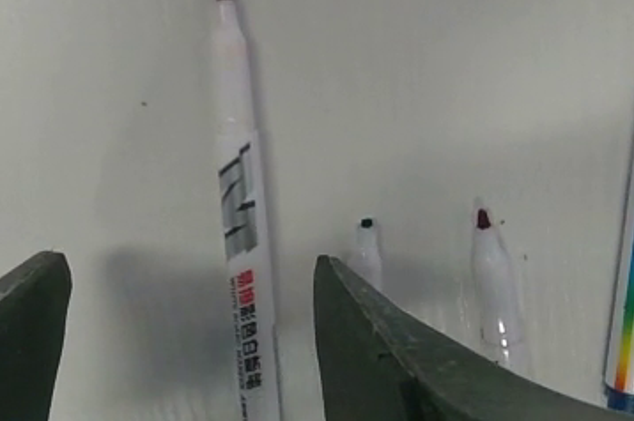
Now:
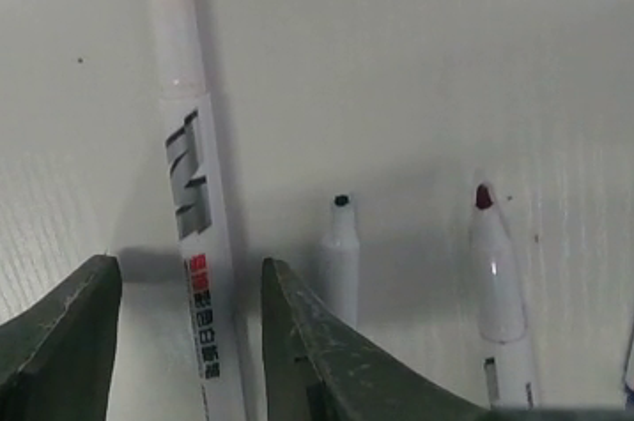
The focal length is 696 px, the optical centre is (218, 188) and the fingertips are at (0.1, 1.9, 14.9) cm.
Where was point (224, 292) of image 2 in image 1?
[267, 305]
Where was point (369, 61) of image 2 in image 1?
[387, 106]
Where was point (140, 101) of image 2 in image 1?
[197, 137]
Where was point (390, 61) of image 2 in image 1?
[404, 106]
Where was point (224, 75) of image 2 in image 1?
[267, 116]
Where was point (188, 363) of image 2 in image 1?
[228, 377]
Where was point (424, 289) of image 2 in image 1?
[435, 301]
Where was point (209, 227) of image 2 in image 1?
[256, 246]
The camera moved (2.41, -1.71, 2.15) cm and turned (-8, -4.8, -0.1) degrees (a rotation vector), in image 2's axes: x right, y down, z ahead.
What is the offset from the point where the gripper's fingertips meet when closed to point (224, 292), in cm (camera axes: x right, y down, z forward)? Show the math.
Match in image 1: (267, 305)
Lens distortion: small
With the camera's turn undone = (267, 305) rotated by (8, 4.8, 0.1) degrees = (325, 207)
Parallax in x = 325 - 224 = 101 px
Pixels from centre = 325 - 218 = 107 px
Depth = (focal length * move right - pixels from centre * move ahead) / parallax = (696 * 2.41 - 107 * 2.15) / 101 = (1677.36 - 230.05) / 101 = 1447.31 / 101 = 14.3 cm
Right of the camera = (x - centre x) * depth / focal length = (224 - 218) * 14.3 / 696 = 0.1 cm
Down from the camera = (y - centre y) * depth / focal length = (292 - 188) * 14.3 / 696 = 2.1 cm
From the fingertips = (right, down, depth) - fingertips = (0.1, 2.1, 14.3) - (0.1, 1.9, 14.9) = (0.0, 0.2, -0.6) cm
Between the fingers? yes
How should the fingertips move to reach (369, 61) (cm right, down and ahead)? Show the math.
Match in image 1: (387, 106)
Lens distortion: small
With the camera's turn undone = (387, 106) rotated by (8, 4.8, 0.1) degrees = (456, 2)
Parallax in x = 456 - 369 = 87 px
Pixels from centre = 456 - 218 = 238 px
Depth = (focal length * move right - pixels from centre * move ahead) / parallax = (696 * 2.41 - 238 * 2.15) / 87 = (1677.36 - 511.7) / 87 = 1165.66 / 87 = 13.4 cm
Right of the camera = (x - centre x) * depth / focal length = (369 - 218) * 13.4 / 696 = 2.9 cm
Down from the camera = (y - centre y) * depth / focal length = (61 - 188) * 13.4 / 696 = -2.4 cm
From the fingertips = (right, down, depth) - fingertips = (2.9, -2.4, 13.4) - (0.1, 1.9, 14.9) = (2.8, -4.3, -1.5) cm
Between the fingers? no
